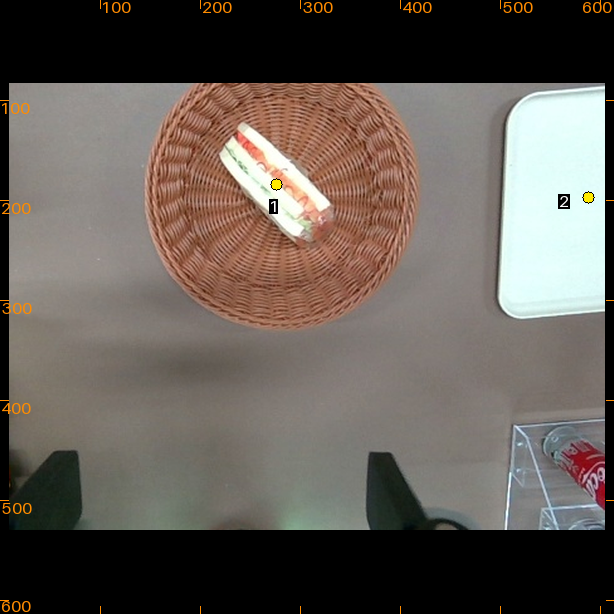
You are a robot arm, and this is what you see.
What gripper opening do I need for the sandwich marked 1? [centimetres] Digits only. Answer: 5.3
